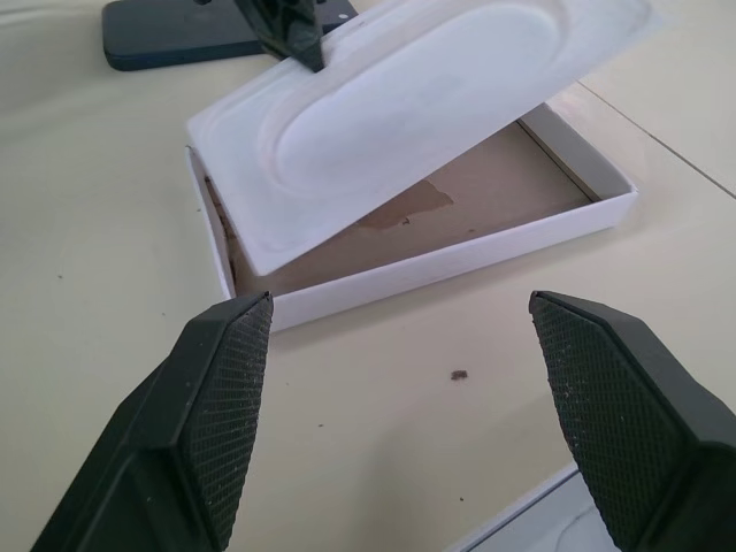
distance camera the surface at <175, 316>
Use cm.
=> I'd say 17.7 cm.
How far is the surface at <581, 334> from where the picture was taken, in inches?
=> It's about 3.2 in away.
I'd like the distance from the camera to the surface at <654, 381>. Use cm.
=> 6.3 cm or so.
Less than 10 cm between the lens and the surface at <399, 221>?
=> no
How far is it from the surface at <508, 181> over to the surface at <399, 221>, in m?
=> About 0.067 m apart.
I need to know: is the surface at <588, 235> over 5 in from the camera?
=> yes
